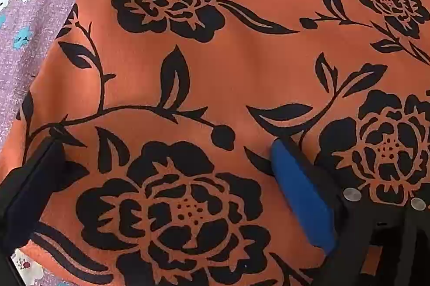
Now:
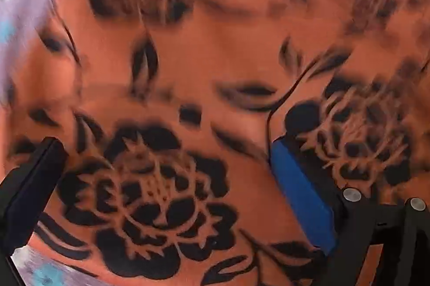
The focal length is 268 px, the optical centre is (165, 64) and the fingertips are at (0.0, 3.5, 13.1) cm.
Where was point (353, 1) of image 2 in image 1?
[384, 15]
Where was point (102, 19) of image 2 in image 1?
[127, 28]
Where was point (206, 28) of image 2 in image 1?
[238, 42]
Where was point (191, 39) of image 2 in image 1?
[222, 54]
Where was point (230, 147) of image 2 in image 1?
[263, 169]
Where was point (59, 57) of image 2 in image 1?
[81, 68]
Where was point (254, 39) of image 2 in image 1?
[287, 55]
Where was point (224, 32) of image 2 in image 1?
[256, 47]
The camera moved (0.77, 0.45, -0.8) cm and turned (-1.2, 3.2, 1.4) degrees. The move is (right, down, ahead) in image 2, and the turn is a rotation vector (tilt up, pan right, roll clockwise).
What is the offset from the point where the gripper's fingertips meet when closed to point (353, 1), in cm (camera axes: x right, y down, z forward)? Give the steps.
In image 1: (384, 15)
Lens distortion: too large to triangulate
Estimated depth ≈ 15.0 cm
Right of the camera ≈ 13.1 cm
Down from the camera ≈ -4.4 cm
From the fingertips = (right, down, depth) - fingertips = (13.1, -4.4, 15.0) - (0.0, 3.5, 13.1) = (13.1, -7.9, 1.9) cm
If I closed now, would that point be between the fingertips? no
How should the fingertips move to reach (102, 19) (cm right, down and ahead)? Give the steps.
In image 1: (127, 28)
Lens distortion: too large to triangulate
Estimated depth ≈ 14.6 cm
Right of the camera = (x - centre x) × depth / focal length = (102 - 165) × 14.6 / 268 = -3.4 cm
Down from the camera = (y - centre y) × depth / focal length = (19 - 64) × 14.6 / 268 = -2.5 cm
From the fingertips = (right, down, depth) - fingertips = (-3.4, -2.5, 14.6) - (0.0, 3.5, 13.1) = (-3.4, -6.0, 1.5) cm
If I closed now, would that point be between the fingertips? no
